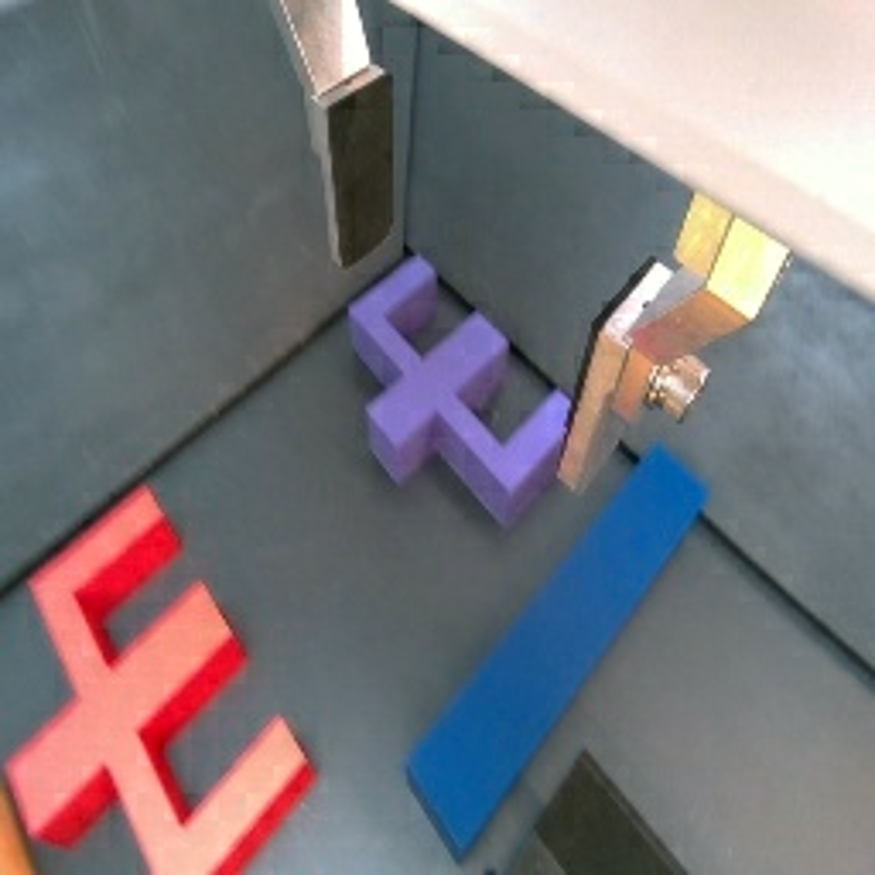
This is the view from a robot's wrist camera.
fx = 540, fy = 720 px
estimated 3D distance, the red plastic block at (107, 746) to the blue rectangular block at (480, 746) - 0.172 m
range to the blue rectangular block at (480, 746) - 0.239 m
